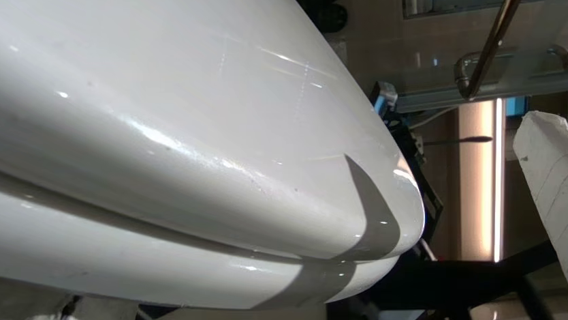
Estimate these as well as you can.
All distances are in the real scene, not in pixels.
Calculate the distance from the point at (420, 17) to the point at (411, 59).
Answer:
0.15 metres
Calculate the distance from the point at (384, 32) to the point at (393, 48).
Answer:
0.07 metres
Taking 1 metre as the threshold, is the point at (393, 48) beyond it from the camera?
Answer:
yep
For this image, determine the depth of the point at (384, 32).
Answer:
1.60 metres
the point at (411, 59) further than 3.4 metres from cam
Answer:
nope
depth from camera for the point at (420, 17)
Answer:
1.60 metres
